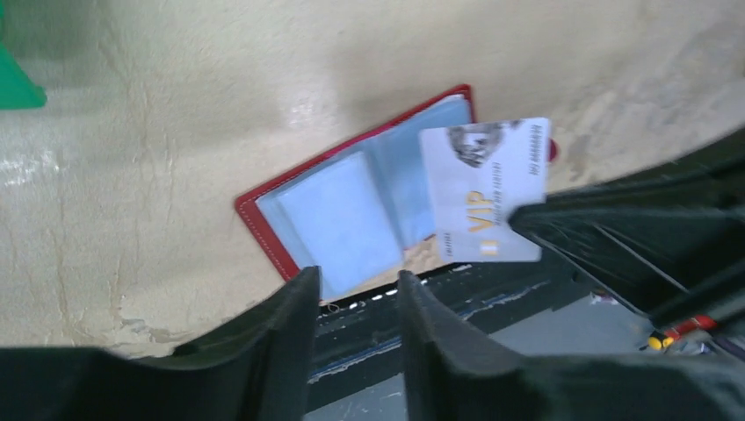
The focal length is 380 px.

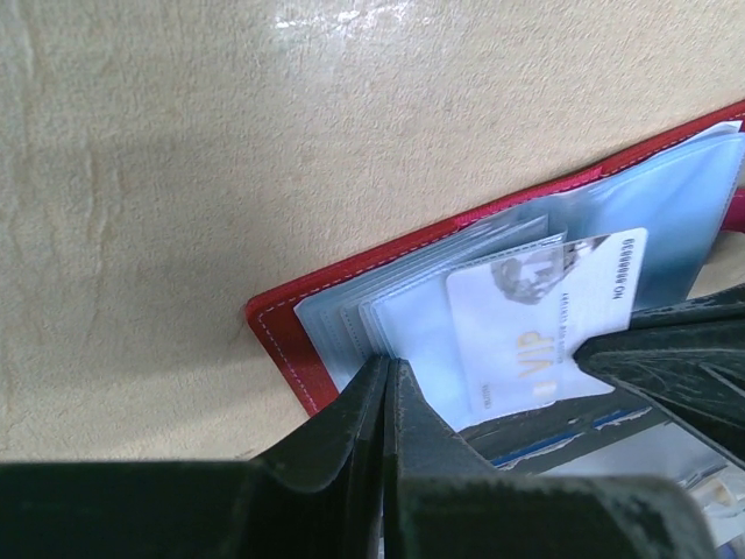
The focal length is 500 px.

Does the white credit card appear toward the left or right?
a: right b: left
a: right
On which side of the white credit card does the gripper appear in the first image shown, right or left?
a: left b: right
a: left
